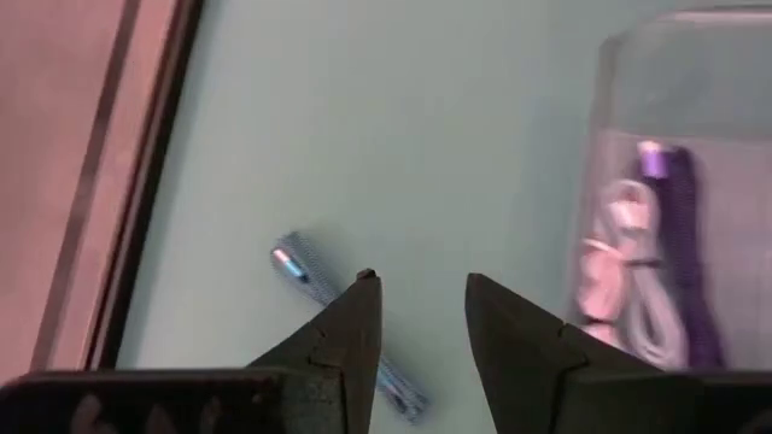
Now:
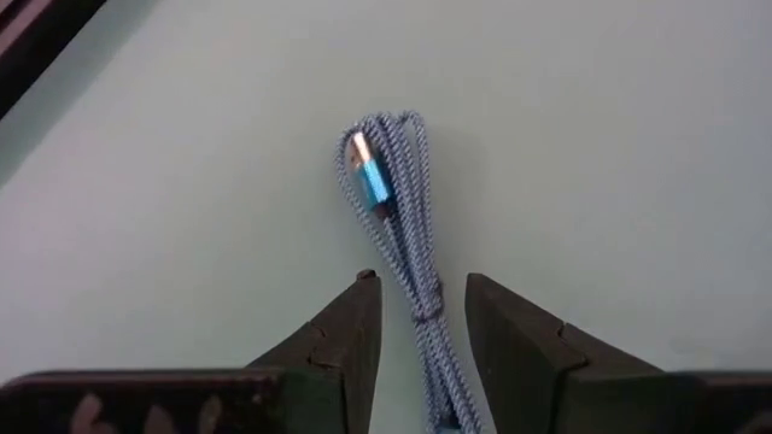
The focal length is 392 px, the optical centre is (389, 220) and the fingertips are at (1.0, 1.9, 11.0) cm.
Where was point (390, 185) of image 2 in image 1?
[300, 268]
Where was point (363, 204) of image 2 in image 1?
[288, 280]
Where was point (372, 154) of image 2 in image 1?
[287, 257]
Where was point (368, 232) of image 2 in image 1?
[295, 292]
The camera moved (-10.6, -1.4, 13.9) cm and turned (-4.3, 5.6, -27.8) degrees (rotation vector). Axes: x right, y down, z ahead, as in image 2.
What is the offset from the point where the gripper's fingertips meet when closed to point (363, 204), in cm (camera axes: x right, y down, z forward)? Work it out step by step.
In image 1: (288, 280)
Lens distortion: small
Corrected for the turn = (288, 280) rotated by (4.3, -5.6, 27.8) degrees = (238, 188)
Parallax in x = 238 − 363 = -125 px
Pixels from centre = 238 − 389 = -151 px
Depth = (focal length × move right − pixels from centre × move ahead) / parallax = (392 × (-10.6) − (-151) × 13.9) / (-125) = (-4155.2 − (-2098.9)) / (-125) = -2056.3 / (-125) = 16.5 cm
Right of the camera = (x − centre x) × depth / focal length = (363 − 389) × 16.5 / 392 = -1.1 cm
Down from the camera = (y − centre y) × depth / focal length = (204 − 220) × 16.5 / 392 = -0.7 cm
From the fingertips = (right, down, depth) − fingertips = (-1.1, -0.7, 16.5) − (1.0, 1.9, 11.0) = (-2.1, -2.6, 5.5) cm
Between the fingers? no
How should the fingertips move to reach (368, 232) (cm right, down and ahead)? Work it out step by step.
In image 1: (295, 292)
Lens distortion: small
Corrected for the turn = (295, 292) rotated by (4.3, -5.6, 27.8) degrees = (239, 202)
Parallax in x = 239 − 368 = -129 px
Pixels from centre = 239 − 389 = -150 px
Depth = (focal length × move right − pixels from centre × move ahead) / parallax = (392 × (-10.6) − (-150) × 13.9) / (-129) = (-4155.2 − (-2085)) / (-129) = -2070.2 / (-129) = 16.0 cm
Right of the camera = (x − centre x) × depth / focal length = (368 − 389) × 16.0 / 392 = -0.9 cm
Down from the camera = (y − centre y) × depth / focal length = (232 − 220) × 16.0 / 392 = 0.5 cm
From the fingertips = (right, down, depth) − fingertips = (-0.9, 0.5, 16.0) − (1.0, 1.9, 11.0) = (-1.9, -1.4, 5.0) cm
Between the fingers? no
